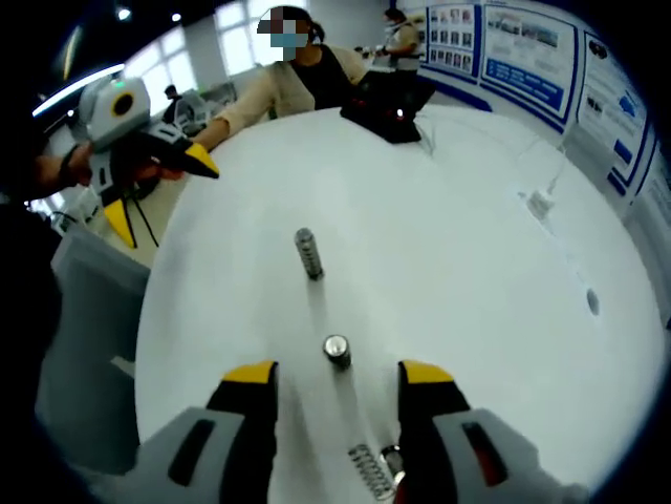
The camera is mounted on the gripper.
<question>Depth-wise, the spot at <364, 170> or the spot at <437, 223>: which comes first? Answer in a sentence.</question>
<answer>It looks like the spot at <437, 223> is nearer.</answer>
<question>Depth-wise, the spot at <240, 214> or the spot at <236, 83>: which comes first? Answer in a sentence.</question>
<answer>It looks like the spot at <240, 214> is nearer.</answer>
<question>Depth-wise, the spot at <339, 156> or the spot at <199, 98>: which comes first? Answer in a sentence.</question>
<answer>It looks like the spot at <339, 156> is nearer.</answer>
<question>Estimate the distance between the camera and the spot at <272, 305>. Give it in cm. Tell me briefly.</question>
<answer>Looks like 19.2 cm.</answer>
